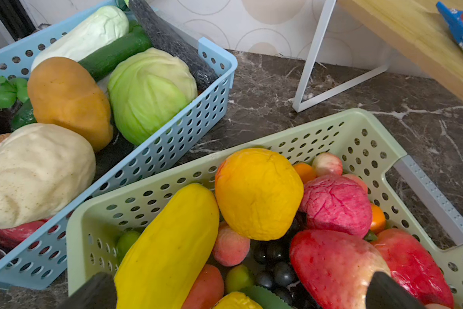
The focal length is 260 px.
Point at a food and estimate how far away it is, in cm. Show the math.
Pixel: (258, 184)
Edges: (215, 177), (297, 208)
Size in the image = sqrt((297 - 215)^2 + (208 - 177)^2) = 88 px
Physical size ≈ 6.9 cm
Depth = focal length * physical size / size in the image = 260 * 6.9 / 88 = 20.4 cm
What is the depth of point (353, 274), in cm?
18.4
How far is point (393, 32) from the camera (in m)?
0.217
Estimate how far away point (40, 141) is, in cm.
18.0
